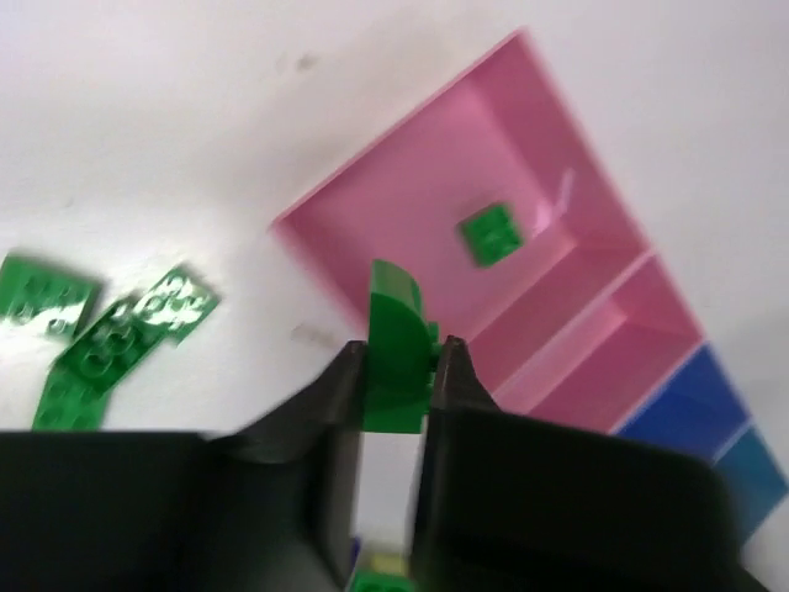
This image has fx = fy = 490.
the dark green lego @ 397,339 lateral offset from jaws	Right: 0.3 inches.
